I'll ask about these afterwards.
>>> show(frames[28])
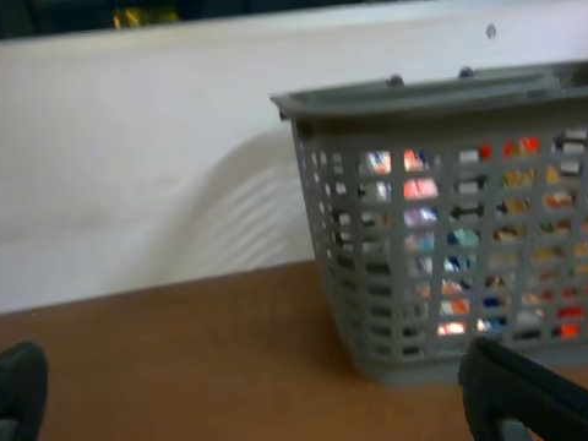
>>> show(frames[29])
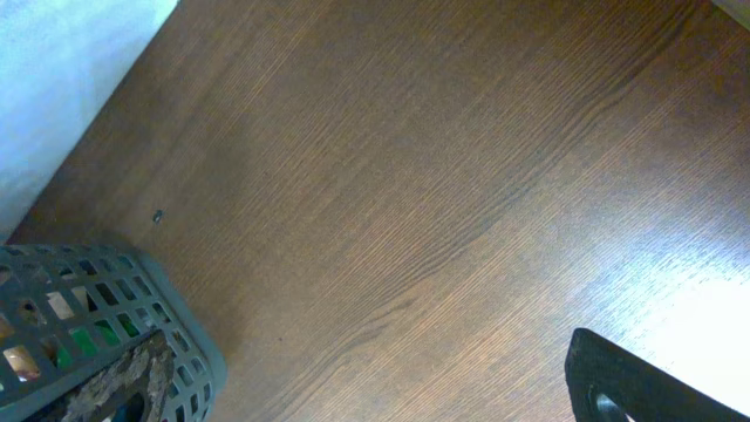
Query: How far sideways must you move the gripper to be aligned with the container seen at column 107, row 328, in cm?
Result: 24.5 centimetres to the left
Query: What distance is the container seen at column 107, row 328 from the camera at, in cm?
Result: approximately 34.7 centimetres
